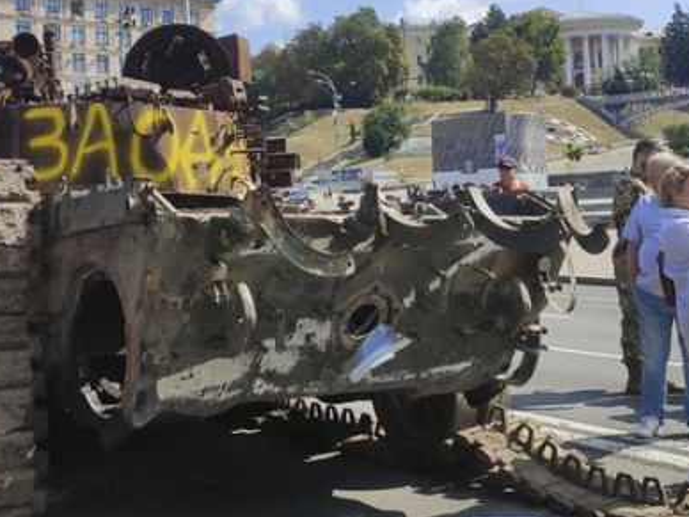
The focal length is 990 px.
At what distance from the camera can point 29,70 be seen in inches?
244

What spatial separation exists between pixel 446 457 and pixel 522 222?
5.99 feet

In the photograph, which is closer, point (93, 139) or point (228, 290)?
point (228, 290)

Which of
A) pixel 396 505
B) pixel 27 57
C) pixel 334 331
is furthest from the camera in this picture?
pixel 27 57

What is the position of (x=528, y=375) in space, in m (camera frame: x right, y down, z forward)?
(0.93, 0.60, 5.21)

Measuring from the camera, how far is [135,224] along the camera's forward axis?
369 centimetres

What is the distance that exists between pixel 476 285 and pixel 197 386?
1456mm

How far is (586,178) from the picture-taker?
5110cm

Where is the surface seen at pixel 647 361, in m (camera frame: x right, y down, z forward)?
(2.03, 0.69, 6.91)

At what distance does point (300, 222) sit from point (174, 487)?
2.35 meters

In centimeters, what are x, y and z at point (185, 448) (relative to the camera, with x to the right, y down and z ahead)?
(-106, 126, 657)

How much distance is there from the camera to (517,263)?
15.8 ft

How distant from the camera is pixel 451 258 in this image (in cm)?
445

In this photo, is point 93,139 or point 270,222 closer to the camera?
point 270,222

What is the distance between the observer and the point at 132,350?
3.83m

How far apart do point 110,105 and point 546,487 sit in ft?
10.4

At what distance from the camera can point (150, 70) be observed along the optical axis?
23.4ft

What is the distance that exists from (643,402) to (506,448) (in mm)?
1589

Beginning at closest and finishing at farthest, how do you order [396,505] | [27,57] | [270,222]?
1. [270,222]
2. [396,505]
3. [27,57]

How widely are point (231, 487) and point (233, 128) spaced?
2272mm

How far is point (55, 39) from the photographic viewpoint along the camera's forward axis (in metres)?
6.54

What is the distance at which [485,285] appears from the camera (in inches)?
186
